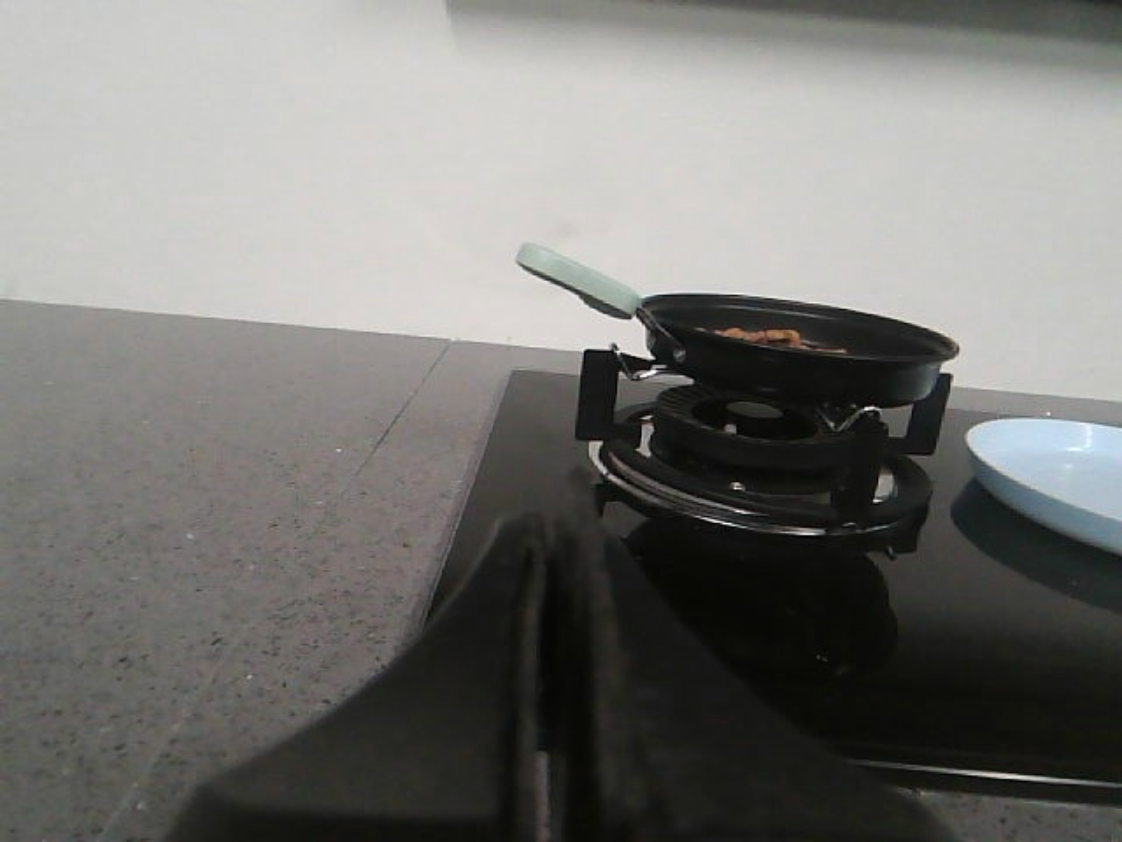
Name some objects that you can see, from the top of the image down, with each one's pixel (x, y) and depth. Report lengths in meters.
brown food: [788, 337]; 0.457 m
black frying pan: [849, 356]; 0.383 m
black gas stove: [593, 432]; 0.460 m
white plate: [1063, 476]; 0.510 m

